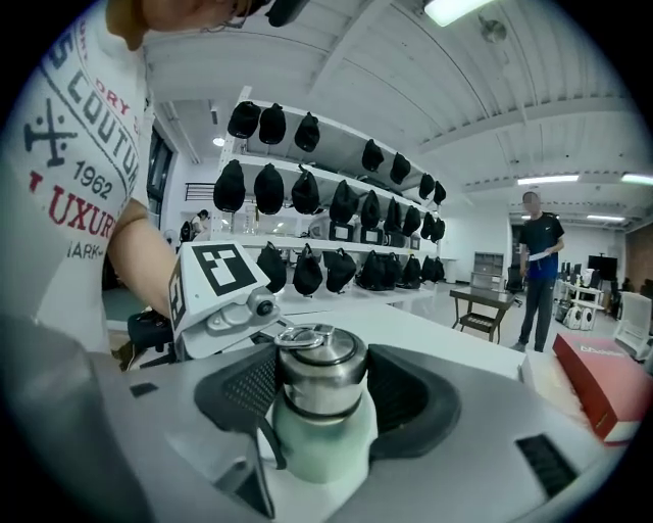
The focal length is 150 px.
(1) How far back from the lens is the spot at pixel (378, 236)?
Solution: The camera is 121.8 cm from the spot at pixel (378, 236).
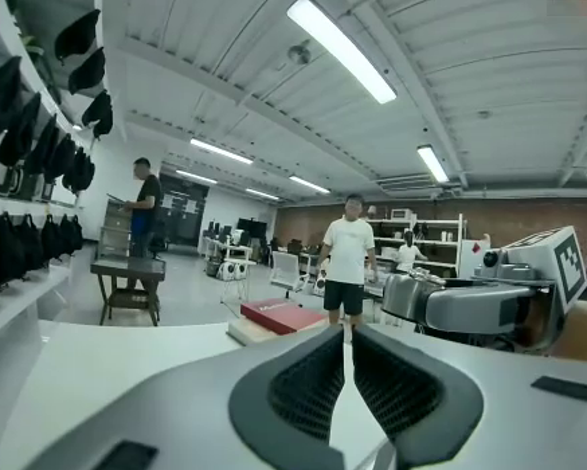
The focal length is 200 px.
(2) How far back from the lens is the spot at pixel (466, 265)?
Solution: The camera is 277.0 cm from the spot at pixel (466, 265).
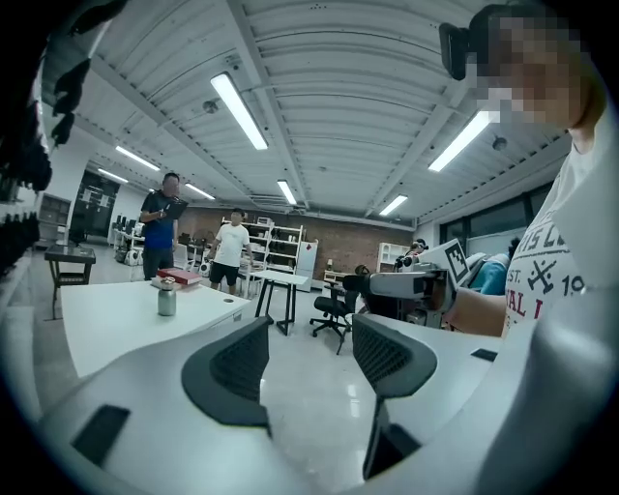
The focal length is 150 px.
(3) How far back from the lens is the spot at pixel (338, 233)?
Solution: The camera is 478.5 cm from the spot at pixel (338, 233).
